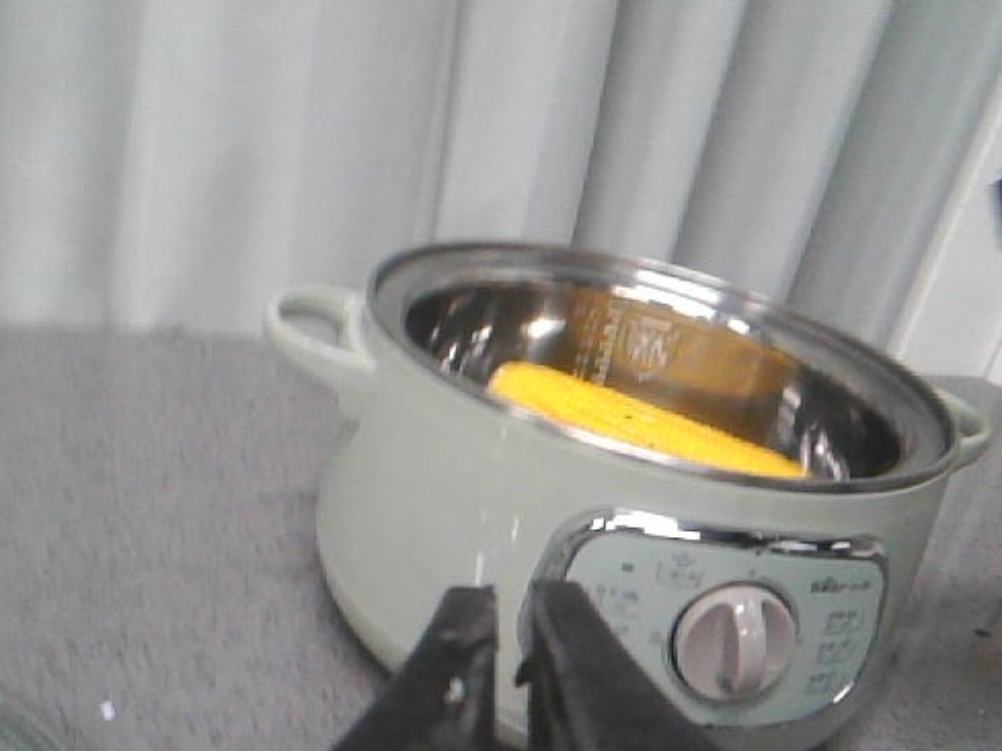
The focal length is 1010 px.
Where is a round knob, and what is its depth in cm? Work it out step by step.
Position in the image: (731, 643)
Edges: (689, 686), (777, 598)
Span in pixels = √((777 - 689)² + (686 - 598)²) = 124 px
Actual span ≈ 4.0 cm
Distance = focal length × actual span / span in pixels = 1010 × 4.0 / 124 = 32.6 cm
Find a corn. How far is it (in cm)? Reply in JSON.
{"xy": [582, 405], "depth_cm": 44.7}
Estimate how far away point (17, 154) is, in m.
0.591
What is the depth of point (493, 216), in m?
0.688
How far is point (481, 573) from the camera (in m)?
0.339
